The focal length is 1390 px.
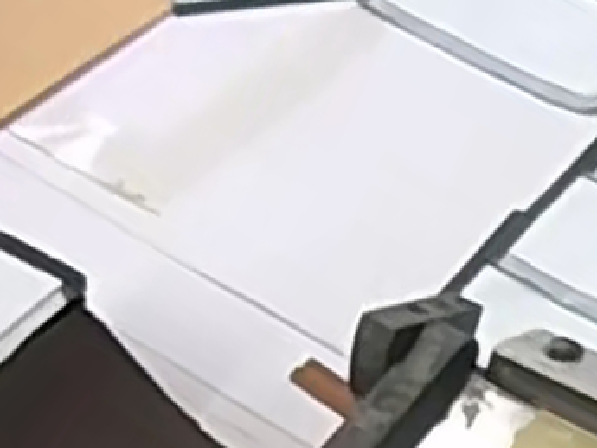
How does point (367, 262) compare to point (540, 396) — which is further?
point (367, 262)

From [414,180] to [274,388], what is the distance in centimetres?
13.7

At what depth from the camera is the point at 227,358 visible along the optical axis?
2.234 feet

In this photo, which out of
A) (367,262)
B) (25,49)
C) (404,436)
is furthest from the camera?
(25,49)

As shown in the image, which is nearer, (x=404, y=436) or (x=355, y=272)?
(x=404, y=436)

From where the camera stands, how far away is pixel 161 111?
31.33 inches

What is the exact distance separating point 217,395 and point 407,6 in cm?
28.3

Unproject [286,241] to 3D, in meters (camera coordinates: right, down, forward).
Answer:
(-0.006, 0.009, 0.730)

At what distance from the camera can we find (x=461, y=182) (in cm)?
71.7

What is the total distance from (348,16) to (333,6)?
2.5 centimetres

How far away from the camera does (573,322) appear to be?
637 mm

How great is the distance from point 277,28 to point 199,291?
188mm

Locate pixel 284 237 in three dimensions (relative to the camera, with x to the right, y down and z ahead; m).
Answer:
(-0.007, 0.007, 0.730)

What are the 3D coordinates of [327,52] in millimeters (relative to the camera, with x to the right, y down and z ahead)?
(17, -98, 800)

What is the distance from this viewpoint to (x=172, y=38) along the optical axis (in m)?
0.834

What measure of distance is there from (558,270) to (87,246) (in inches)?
9.72

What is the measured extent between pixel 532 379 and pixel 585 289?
0.196 m

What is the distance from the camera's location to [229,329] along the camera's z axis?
69.8cm

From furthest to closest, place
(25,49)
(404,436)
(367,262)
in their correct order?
(25,49) → (367,262) → (404,436)

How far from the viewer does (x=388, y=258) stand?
70.2 cm

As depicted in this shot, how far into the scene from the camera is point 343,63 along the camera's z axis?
0.792 metres

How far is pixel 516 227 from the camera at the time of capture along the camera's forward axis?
683mm
